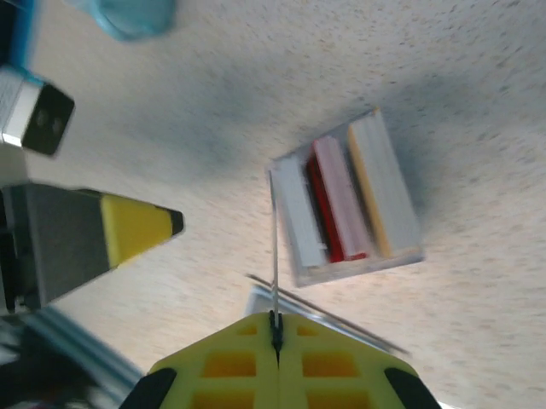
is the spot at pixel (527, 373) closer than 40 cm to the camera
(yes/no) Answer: yes
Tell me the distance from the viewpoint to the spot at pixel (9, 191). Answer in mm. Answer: around 155 mm
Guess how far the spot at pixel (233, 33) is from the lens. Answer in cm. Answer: around 36.0 cm
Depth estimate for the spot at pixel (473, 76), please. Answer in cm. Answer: around 24.6 cm
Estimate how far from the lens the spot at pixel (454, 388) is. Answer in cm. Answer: around 24.1 cm
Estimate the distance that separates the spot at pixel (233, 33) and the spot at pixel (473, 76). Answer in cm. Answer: around 24.2 cm
